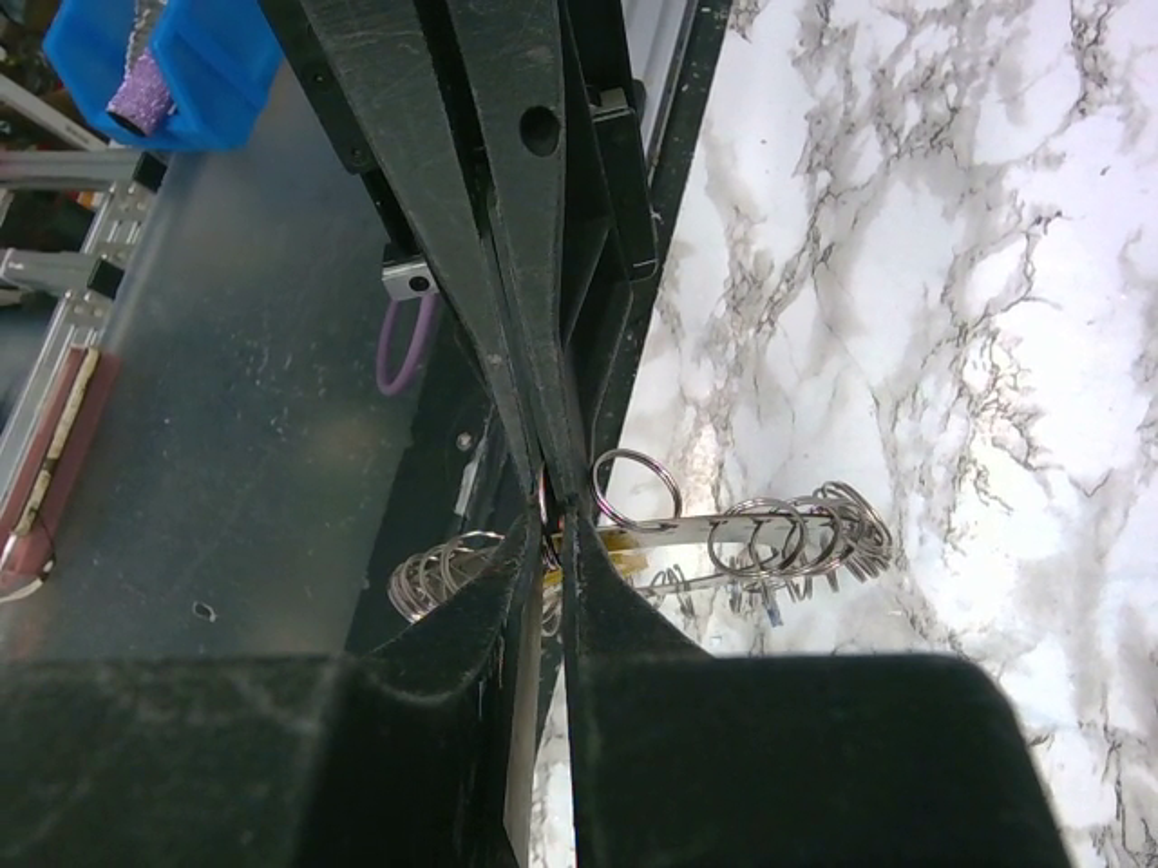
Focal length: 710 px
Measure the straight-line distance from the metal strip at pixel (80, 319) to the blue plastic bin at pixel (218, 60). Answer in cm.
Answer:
27.8
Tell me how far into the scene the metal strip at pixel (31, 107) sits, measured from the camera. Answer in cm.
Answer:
162.4
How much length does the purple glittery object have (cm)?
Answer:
5.5
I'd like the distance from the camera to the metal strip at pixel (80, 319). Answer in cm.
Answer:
67.4
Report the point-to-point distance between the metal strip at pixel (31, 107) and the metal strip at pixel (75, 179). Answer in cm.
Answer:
128.0
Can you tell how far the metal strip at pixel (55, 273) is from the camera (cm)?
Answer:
67.6
